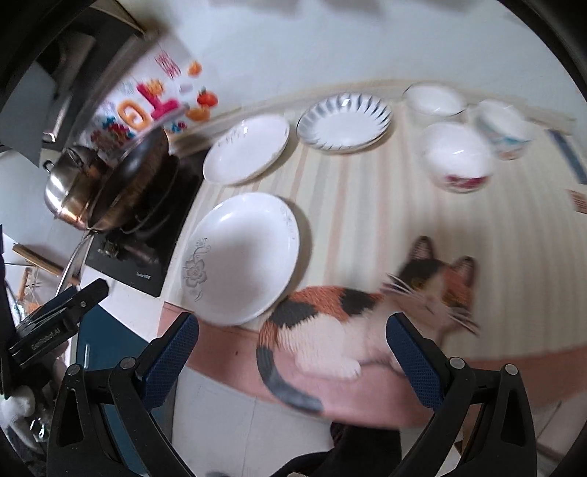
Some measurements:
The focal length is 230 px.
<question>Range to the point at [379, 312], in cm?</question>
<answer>24.3</answer>
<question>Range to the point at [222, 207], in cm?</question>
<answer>39.4</answer>
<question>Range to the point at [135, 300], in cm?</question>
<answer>41.6</answer>
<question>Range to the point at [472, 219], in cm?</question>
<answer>23.7</answer>
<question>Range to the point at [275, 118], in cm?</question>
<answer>45.0</answer>
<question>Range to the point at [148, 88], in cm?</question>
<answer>41.1</answer>
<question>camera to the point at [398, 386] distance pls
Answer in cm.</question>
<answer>19.6</answer>
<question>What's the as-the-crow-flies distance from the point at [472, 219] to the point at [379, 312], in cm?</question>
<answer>18.8</answer>
